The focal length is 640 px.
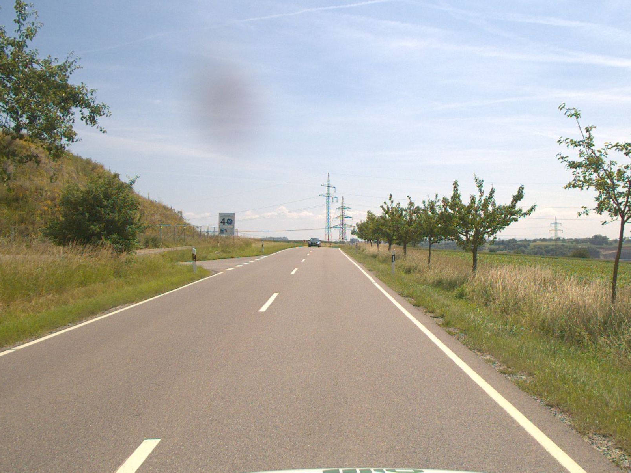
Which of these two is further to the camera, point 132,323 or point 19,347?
point 132,323

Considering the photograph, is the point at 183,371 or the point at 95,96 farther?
the point at 95,96

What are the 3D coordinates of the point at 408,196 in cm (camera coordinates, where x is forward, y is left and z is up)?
(4505, -664, 271)

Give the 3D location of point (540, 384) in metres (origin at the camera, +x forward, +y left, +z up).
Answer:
(6.76, -2.42, -1.52)

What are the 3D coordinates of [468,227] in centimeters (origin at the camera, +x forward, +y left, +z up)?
(2278, -551, 30)

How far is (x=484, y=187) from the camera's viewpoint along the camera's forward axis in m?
23.7

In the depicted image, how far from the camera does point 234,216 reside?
177ft

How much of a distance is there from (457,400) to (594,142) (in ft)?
26.1

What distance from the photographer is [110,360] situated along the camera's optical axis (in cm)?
809

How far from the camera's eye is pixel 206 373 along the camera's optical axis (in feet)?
23.4

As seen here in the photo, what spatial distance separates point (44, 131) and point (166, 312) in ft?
13.6

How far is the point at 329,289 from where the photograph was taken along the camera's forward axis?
18202 mm

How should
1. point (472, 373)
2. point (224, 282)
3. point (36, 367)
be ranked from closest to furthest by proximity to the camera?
point (472, 373), point (36, 367), point (224, 282)

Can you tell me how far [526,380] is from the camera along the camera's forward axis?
274 inches

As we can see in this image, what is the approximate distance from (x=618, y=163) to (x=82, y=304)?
11.5m

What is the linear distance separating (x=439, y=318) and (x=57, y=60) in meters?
9.85

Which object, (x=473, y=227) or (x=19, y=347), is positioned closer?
(x=19, y=347)

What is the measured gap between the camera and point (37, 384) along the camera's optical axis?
6819mm

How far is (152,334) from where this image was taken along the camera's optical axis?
33.4 feet

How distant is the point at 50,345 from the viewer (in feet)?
30.7

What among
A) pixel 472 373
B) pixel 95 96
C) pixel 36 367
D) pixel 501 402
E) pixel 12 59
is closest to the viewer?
pixel 501 402

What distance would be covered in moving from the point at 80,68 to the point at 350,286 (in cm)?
956

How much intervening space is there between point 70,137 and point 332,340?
26.5 feet
